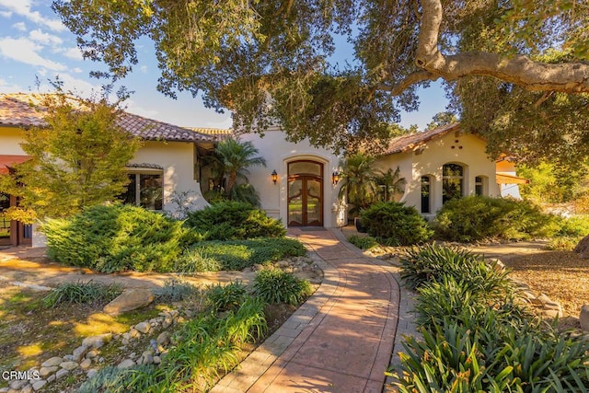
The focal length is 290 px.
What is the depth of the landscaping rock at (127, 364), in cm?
393.6
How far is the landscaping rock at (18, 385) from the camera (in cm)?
364.3
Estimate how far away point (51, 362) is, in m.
4.039
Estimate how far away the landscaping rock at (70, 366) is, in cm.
398.6
